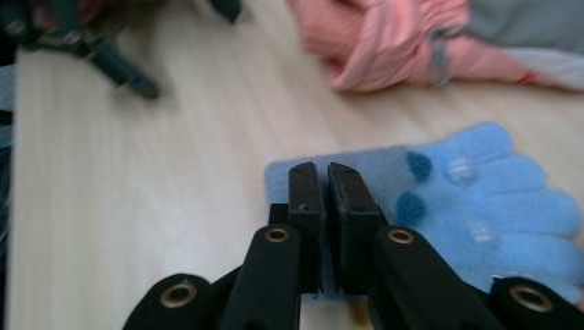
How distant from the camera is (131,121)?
0.614 ft

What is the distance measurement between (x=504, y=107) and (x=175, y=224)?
7.16 inches

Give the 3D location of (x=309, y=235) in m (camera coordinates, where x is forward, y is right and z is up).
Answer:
(0.075, 0.004, -0.018)

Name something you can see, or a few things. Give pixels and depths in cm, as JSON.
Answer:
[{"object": "light blue glove", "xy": [475, 200], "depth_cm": 10.7}]

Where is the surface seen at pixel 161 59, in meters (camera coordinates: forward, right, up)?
(0.212, -0.092, 0.075)

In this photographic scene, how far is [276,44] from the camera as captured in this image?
0.20 meters

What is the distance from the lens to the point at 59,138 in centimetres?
18.8

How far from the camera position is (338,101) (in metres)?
0.17

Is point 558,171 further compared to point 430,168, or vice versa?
point 558,171

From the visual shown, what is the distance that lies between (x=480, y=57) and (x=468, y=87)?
0.03 meters

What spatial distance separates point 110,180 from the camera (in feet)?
0.55

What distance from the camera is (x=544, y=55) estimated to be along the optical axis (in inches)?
5.61

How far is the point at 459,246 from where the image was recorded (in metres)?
0.10

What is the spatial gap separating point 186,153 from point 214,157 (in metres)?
0.02

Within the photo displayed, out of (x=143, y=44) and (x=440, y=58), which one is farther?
(x=143, y=44)

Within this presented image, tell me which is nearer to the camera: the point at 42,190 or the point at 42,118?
the point at 42,190

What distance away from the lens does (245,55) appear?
0.20 m

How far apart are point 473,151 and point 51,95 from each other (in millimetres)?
261
